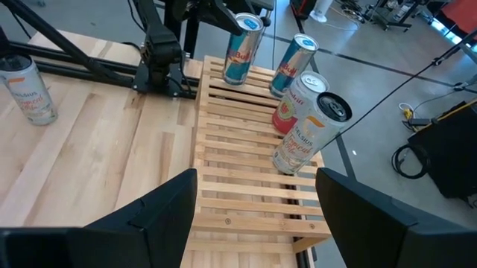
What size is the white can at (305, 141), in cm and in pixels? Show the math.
Actual span ≈ 15.9 cm
Opposite edges: (281, 171), (341, 98)
Apparent span = √((341 - 281)² + (171 - 98)²) = 94 px
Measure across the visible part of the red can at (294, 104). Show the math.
Actual span ≈ 12.7 cm
Opposite edges: (276, 128), (319, 74)
Apparent span = √((319 - 276)² + (128 - 74)²) = 69 px
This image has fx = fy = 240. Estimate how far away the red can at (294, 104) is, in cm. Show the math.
Depth = focal length · actual span / apparent span = 240 · 12.7 / 69 = 44.2 cm
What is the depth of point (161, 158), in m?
0.571
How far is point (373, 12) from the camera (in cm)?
399.8
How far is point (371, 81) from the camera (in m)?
2.790
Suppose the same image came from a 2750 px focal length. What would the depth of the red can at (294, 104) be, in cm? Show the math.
Depth = focal length · actual span / apparent span = 2750 · 12.7 / 69 = 506.2 cm
